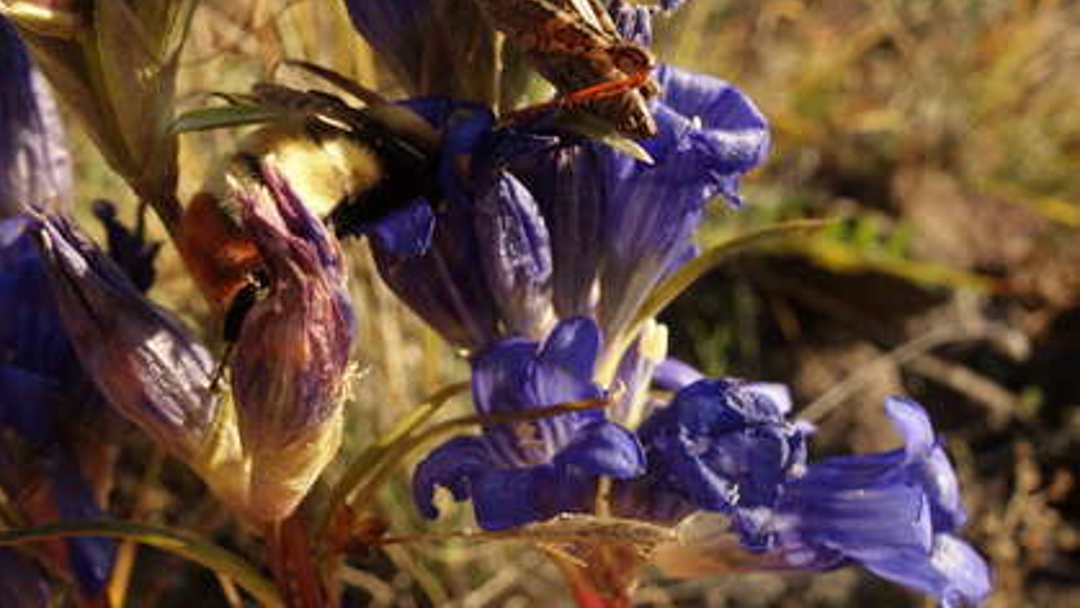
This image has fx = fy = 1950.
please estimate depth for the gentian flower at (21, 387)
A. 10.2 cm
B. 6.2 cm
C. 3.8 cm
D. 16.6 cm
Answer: D.
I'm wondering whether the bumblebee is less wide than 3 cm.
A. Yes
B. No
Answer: A.
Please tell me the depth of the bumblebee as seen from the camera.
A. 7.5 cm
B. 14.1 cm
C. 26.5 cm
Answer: B.
